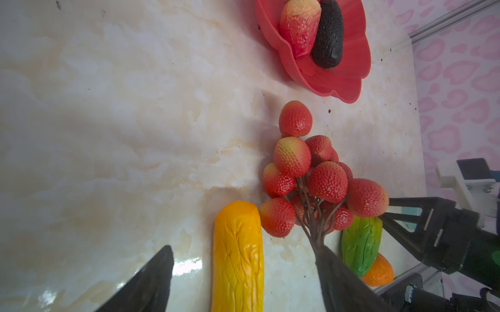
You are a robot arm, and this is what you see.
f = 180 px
* **move to the yellow-orange fruit at <238, 256> in tool frame (mm; positive means left and up and forward):** 4, -46, 32
